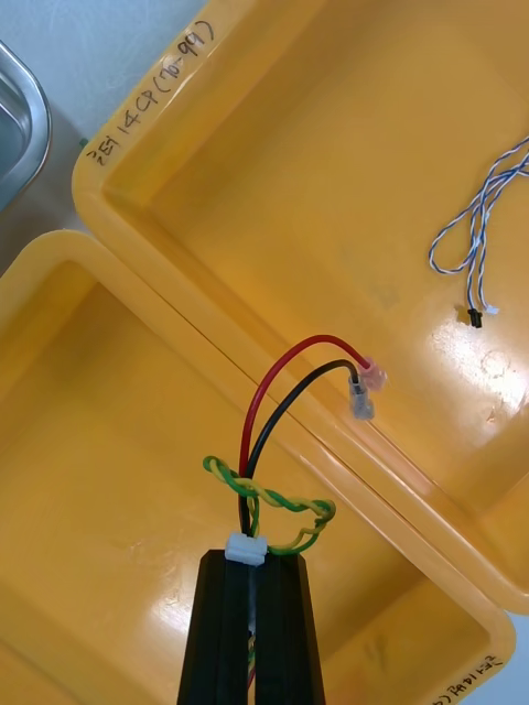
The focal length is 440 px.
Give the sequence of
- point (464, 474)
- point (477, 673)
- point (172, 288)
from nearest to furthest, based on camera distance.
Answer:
1. point (172, 288)
2. point (477, 673)
3. point (464, 474)

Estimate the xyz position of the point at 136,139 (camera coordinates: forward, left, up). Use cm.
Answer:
(19.5, 5.4, 9.6)

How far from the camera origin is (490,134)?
0.253m

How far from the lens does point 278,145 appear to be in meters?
0.256

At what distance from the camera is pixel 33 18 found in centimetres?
24.7

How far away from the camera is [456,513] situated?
0.898 ft

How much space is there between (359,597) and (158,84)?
1.129 ft

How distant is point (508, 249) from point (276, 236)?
14.3 centimetres

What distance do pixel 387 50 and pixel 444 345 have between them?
0.177 meters

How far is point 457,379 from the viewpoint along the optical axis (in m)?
0.282

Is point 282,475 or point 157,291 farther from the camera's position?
point 282,475

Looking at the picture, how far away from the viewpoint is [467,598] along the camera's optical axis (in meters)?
0.238

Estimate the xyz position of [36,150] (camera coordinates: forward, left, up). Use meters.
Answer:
(0.230, 0.117, 0.108)

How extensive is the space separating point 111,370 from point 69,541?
13.0cm

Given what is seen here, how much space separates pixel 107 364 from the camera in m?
0.281

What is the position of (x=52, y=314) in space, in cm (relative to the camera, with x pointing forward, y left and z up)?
(25.4, 11.9, 2.2)

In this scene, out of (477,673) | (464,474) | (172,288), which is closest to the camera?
(172,288)

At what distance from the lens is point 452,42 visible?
24.4 centimetres

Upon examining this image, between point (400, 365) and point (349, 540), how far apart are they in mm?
130

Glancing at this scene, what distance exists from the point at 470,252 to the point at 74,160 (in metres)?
0.248

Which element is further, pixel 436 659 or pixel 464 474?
pixel 464 474

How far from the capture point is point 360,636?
0.315m

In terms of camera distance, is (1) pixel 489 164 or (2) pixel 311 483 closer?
(1) pixel 489 164
